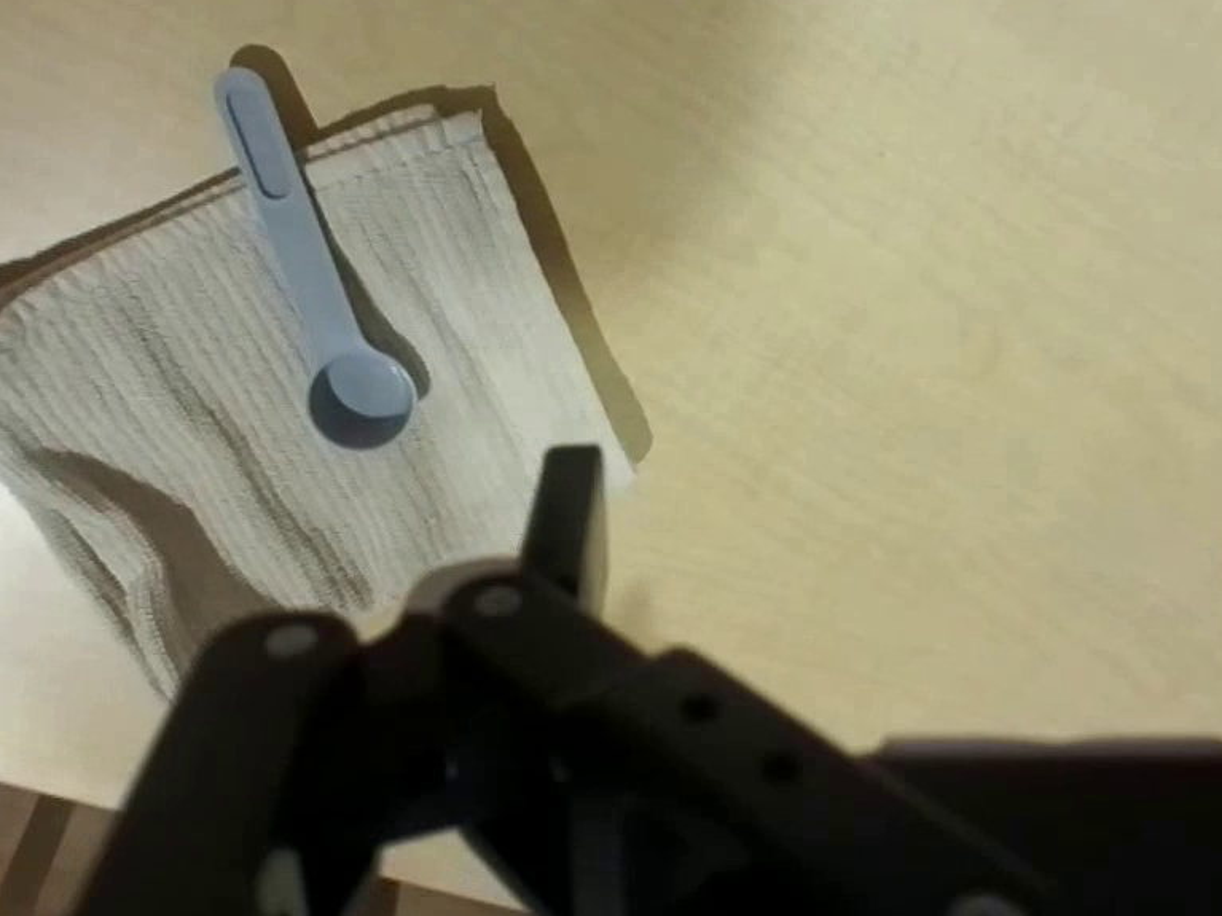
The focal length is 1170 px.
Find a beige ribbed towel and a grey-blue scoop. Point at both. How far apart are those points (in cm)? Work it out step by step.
Beige ribbed towel: at (117, 371), depth ≈ 43.4 cm
Grey-blue scoop: at (364, 392), depth ≈ 45.7 cm
Difference in the image plane ≈ 8.6 cm
Depth difference = 45.7 − 43.4 = 2.3 cm
Straight-line distance = √(difference in the image plane² + depth difference²) = √(8.6² + 2.3²) = 8.9 cm
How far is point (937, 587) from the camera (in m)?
0.576
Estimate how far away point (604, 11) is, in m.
0.436
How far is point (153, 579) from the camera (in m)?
0.447
